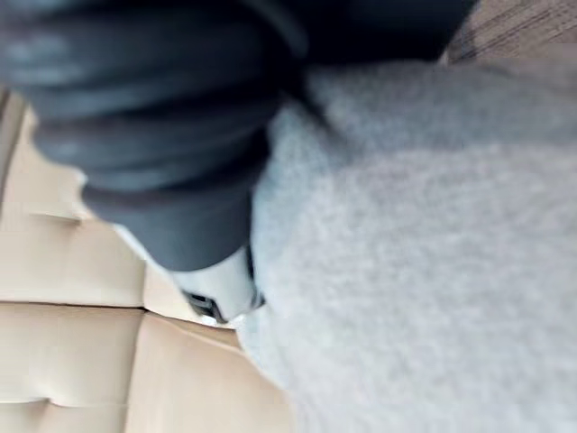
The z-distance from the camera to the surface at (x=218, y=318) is 0.086 metres.
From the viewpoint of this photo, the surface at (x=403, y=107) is 0.059 metres away.
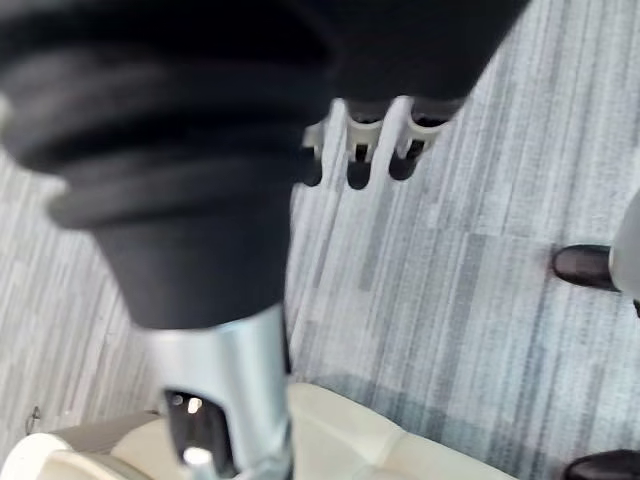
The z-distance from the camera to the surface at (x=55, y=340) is 1.264 metres.
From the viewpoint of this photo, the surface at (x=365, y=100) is 0.078 metres away.
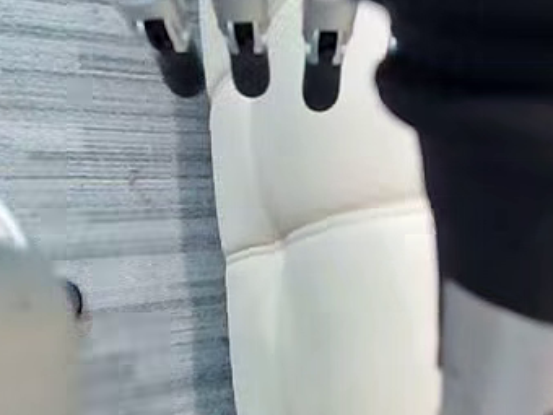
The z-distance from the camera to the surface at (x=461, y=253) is 0.054 metres.
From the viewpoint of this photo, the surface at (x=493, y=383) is 0.060 metres away.
